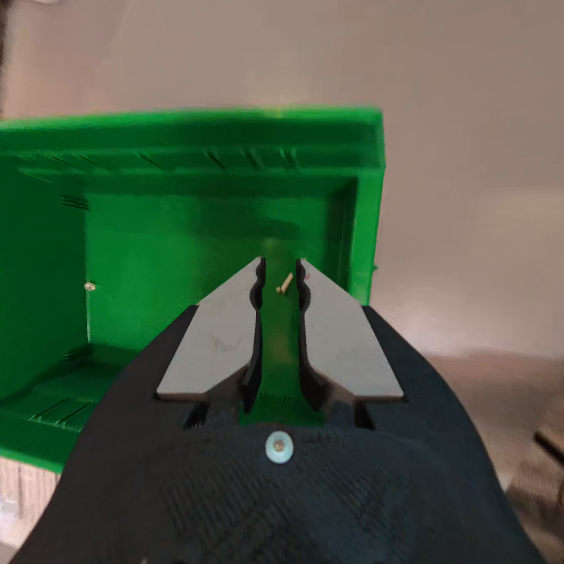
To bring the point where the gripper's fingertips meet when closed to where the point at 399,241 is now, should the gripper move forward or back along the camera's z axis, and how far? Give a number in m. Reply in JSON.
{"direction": "forward", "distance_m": 0.043}

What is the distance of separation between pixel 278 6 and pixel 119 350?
35.1 cm

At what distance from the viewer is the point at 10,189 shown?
191 millimetres

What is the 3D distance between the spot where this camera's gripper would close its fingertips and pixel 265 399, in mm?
138

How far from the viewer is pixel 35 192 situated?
0.206 metres

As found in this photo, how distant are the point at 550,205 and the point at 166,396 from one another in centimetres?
26.7

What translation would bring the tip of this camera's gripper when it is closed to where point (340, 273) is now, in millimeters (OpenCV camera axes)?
(49, 8, 46)

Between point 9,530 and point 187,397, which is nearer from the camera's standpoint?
point 187,397

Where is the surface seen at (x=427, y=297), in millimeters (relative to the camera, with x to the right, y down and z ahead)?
(120, 12, 195)

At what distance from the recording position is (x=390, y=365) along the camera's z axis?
0.072 m

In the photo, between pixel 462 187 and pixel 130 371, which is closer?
pixel 130 371

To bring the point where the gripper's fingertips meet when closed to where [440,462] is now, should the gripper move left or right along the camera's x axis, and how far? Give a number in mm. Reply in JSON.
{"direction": "right", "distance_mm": 35}

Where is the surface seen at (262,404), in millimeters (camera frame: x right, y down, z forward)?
(-17, 108, 210)

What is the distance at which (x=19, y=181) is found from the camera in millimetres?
195

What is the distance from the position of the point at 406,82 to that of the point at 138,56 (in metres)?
0.243

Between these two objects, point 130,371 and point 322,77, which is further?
point 322,77

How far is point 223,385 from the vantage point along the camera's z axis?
0.217ft

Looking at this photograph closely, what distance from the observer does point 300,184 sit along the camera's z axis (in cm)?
17.4

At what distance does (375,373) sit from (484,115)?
0.222m

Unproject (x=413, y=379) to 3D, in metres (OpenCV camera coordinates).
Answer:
(0.037, 0.028, 0.068)

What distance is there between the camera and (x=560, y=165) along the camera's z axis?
0.170 metres

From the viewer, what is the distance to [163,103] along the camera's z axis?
223 mm

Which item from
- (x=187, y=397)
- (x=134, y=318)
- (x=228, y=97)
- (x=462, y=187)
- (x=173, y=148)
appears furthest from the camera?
(x=134, y=318)

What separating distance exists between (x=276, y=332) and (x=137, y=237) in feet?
0.550

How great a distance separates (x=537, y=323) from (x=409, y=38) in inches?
9.43

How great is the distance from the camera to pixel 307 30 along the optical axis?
0.637 ft

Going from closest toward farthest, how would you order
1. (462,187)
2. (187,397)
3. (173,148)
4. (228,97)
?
1. (187,397)
2. (173,148)
3. (462,187)
4. (228,97)
